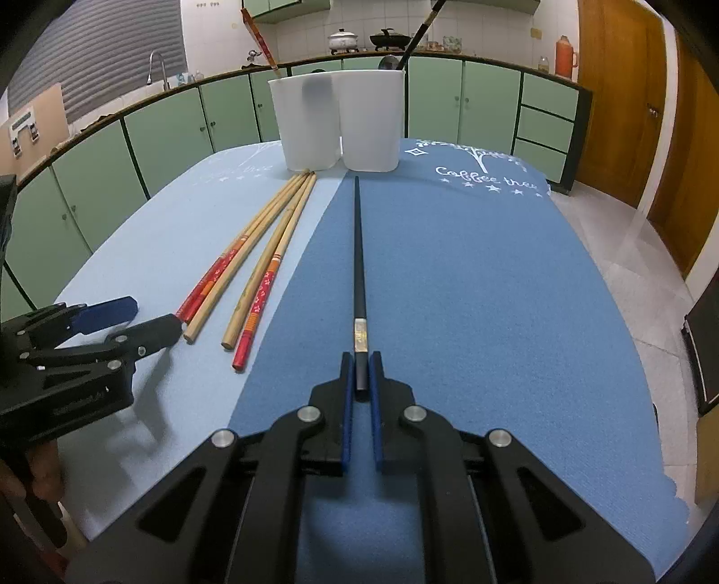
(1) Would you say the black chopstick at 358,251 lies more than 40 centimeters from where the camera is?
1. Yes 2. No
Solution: 2
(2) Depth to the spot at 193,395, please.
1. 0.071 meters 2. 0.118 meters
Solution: 2
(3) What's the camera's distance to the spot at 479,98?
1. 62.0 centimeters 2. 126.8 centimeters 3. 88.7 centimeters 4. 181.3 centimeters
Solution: 2
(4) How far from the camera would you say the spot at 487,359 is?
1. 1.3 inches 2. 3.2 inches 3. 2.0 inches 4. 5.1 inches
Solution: 4
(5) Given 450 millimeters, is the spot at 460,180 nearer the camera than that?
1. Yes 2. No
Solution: 1
